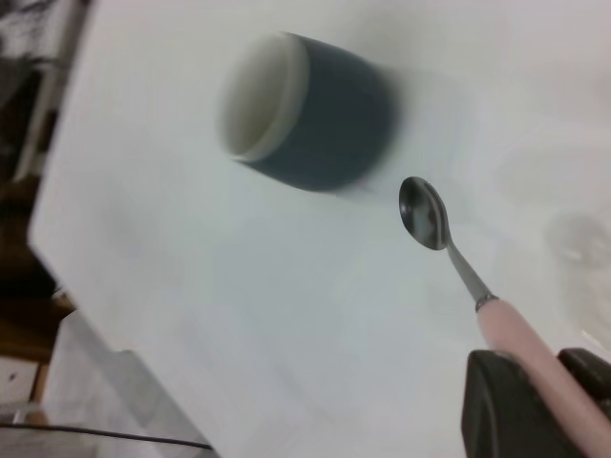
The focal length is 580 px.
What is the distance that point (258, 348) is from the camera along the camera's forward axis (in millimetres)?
452

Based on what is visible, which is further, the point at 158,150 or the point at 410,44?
the point at 158,150

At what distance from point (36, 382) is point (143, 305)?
2.34m

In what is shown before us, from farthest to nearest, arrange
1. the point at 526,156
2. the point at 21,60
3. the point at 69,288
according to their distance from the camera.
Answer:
the point at 21,60
the point at 69,288
the point at 526,156

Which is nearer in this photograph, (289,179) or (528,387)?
(528,387)

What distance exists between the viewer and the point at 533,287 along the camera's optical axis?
0.961 feet

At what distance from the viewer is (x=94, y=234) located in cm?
73.2

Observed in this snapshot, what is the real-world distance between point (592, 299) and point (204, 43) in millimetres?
448

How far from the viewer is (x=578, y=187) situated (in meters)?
0.28

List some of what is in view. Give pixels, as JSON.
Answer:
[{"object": "pink spoon", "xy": [522, 345]}]

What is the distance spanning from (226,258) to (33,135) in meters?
0.98

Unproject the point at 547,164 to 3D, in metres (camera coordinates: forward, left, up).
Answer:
(0.296, -0.125, 0.036)

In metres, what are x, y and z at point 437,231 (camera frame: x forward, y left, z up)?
(0.203, -0.048, 0.001)

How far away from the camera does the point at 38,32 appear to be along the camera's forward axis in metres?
1.36

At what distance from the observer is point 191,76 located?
595mm

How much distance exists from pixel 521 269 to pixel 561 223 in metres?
0.03

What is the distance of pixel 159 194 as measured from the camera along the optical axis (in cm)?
61.2

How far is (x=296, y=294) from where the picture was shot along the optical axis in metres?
0.43
